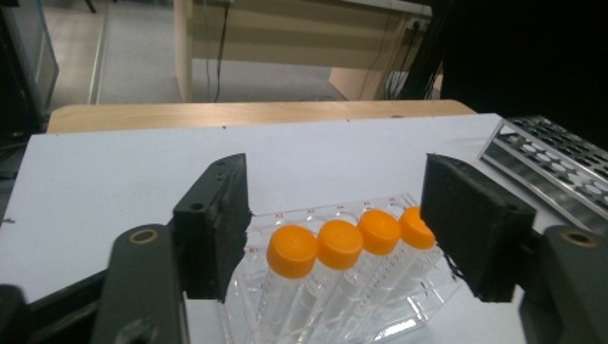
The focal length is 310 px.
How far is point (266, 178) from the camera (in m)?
0.35
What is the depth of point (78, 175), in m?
0.29
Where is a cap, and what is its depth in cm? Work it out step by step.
Pixel: (291, 247)
Edge pixels: (285, 277), (298, 225)
Span in pixels = √((298 − 285)² + (277 − 225)²) = 54 px
Real span ≈ 2.2 cm
Distance from the camera = focal length × real span / span in pixels = 310 × 2.2 / 54 = 12.6 cm
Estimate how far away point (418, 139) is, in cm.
50.1
